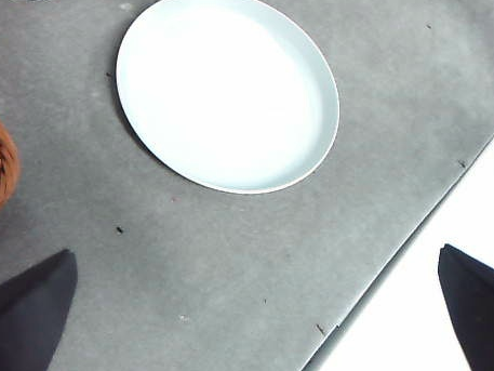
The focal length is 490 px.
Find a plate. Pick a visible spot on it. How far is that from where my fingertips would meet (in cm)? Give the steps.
Where the fingertips would meet: pixel (262, 260), depth ≈ 12.3 cm
Plate: pixel (228, 90), depth ≈ 41.1 cm
Forward = object depth - fingertip depth = 41.1 - 12.3 = 28.8 cm
Right of the fingertips ≈ -2.6 cm
Down from the fingertips ≈ -7.3 cm
Total distance = √(forward² + right² + down²) = √(28.8² + (-2.6)² + (-7.3)²) = 29.8 cm
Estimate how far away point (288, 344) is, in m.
0.345
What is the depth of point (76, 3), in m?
0.397
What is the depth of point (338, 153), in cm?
42.9
